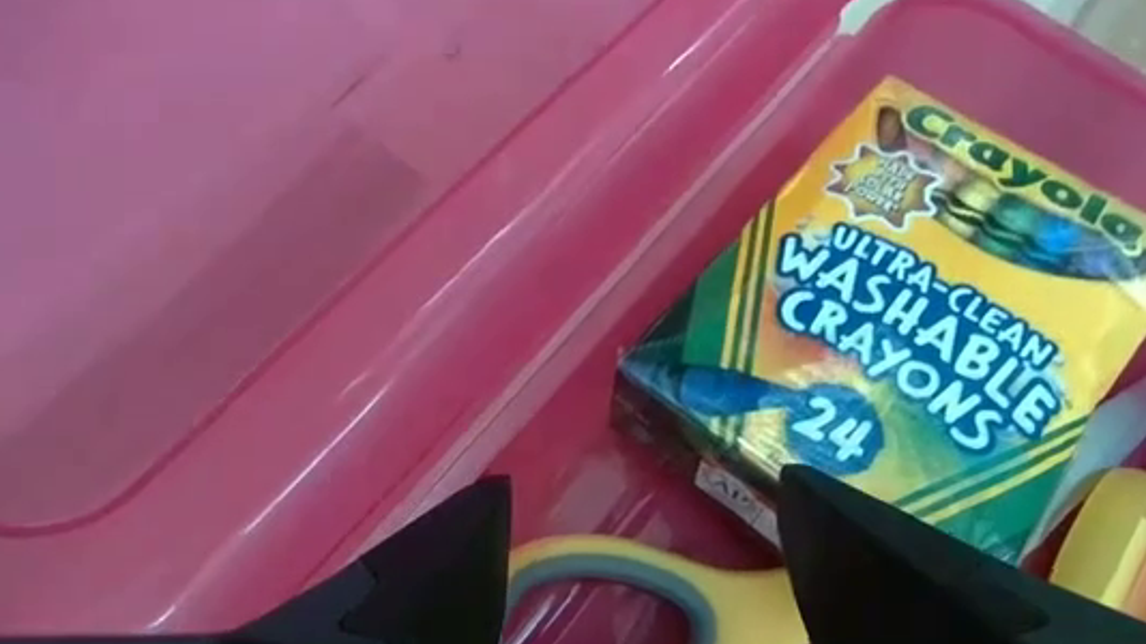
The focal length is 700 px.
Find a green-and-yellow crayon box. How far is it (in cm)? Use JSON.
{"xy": [898, 342], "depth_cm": 12.5}
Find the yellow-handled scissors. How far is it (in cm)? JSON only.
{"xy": [735, 604], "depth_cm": 13.1}
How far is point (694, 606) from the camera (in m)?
0.131
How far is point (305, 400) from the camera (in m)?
0.151
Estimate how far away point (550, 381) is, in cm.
15.5
